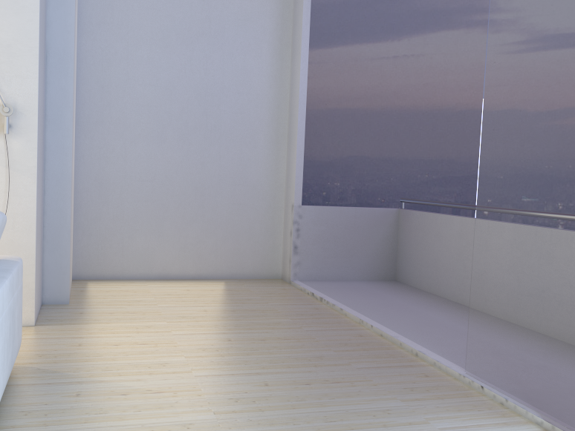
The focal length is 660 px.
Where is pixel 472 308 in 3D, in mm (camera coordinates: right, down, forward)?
(978, 494, 3445)

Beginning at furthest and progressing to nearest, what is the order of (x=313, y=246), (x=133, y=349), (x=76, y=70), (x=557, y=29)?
1. (x=313, y=246)
2. (x=76, y=70)
3. (x=133, y=349)
4. (x=557, y=29)

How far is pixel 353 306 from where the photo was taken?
527 cm

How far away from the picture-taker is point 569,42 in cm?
281

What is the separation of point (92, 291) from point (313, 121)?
17.8 ft

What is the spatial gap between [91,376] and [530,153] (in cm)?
239

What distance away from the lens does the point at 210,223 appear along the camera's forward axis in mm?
6507

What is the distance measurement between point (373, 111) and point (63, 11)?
5.55 m

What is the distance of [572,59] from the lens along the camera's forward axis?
2786 mm

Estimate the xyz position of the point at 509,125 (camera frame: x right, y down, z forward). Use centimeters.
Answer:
(108, -44, 319)

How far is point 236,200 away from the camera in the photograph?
6.56 meters

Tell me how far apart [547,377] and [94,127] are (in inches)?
183

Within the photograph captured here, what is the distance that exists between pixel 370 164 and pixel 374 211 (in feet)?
10.3

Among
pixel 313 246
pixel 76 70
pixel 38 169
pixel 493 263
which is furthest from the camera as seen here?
pixel 313 246

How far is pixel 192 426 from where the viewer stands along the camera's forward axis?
2.70 m

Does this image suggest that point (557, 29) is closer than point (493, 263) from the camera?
Yes

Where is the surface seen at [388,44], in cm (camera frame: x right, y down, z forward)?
(145, -246, 948)

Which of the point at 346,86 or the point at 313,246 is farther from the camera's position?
the point at 346,86

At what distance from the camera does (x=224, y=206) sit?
6.54 metres

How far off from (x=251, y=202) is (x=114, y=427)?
409 centimetres

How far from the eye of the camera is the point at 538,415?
289 centimetres

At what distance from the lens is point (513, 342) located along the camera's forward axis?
3.11 metres
